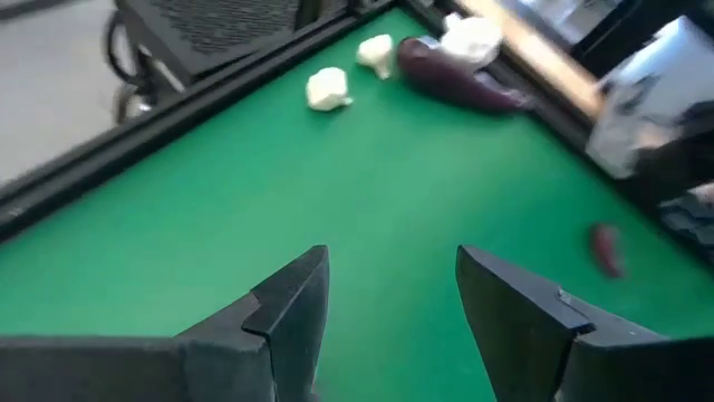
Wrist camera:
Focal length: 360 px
The side of the gripper that the garlic bulb at (326, 89) is on is the left.
The distance between the lens and the garlic bulb at (326, 89) is 30 centimeters.
Pointing the TCP at the garlic bulb at (326, 89) means moving it in the image up.
You point straight at the dark purple vegetable at (432, 72) after moving 6 centimeters right and 6 centimeters up.
The approach-axis offset between the TCP and the dark purple vegetable at (432, 72) is 28 centimeters.
